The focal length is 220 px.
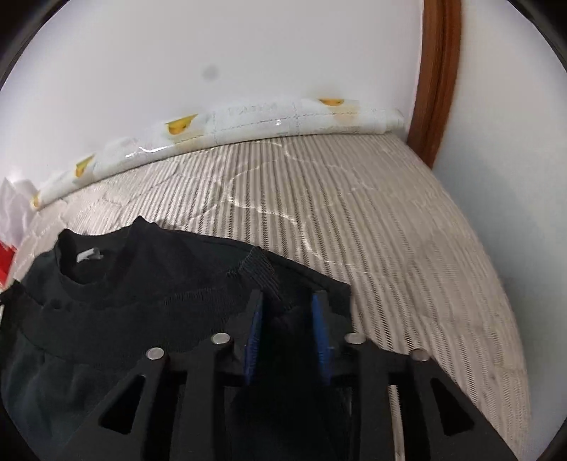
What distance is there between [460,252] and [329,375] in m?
0.192

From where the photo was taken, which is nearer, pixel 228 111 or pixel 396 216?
pixel 396 216

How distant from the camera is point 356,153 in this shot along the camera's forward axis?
26.9 cm

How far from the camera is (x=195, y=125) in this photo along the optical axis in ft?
0.909

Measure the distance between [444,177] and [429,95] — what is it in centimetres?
16.1

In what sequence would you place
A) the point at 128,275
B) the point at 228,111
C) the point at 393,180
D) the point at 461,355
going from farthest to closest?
the point at 228,111 → the point at 393,180 → the point at 128,275 → the point at 461,355

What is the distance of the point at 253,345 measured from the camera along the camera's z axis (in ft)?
0.252

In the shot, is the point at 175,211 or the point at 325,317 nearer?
the point at 325,317

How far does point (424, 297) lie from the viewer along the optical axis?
5.76 inches

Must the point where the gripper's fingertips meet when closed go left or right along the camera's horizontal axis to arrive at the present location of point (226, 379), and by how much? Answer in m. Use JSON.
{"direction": "left", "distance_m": 0.022}

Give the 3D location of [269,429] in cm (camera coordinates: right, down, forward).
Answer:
(-1.0, 10.2, 8.6)

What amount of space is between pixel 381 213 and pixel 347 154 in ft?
0.360

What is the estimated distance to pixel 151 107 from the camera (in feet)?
0.866

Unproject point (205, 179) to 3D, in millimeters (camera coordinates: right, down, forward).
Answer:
(-101, -76, 249)

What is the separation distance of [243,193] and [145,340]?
171mm

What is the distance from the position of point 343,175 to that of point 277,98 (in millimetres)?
180

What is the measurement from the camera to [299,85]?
0.283 m

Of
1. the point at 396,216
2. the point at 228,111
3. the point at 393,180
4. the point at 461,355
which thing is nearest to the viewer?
the point at 461,355

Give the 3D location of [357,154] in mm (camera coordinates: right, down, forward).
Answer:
(92, -116, 267)

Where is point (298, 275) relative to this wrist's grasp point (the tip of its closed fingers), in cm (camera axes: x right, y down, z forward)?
(0.6, -1.3, 1.9)

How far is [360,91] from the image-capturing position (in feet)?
0.962

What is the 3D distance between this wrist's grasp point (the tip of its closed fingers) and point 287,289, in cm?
0.8

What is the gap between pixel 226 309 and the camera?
124 mm

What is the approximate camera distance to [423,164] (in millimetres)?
257

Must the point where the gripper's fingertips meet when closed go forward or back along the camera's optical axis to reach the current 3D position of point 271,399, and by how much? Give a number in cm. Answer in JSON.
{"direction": "back", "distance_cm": 3.8}

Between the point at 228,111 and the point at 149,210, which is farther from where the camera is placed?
the point at 228,111

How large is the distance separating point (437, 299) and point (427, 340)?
3.7 centimetres
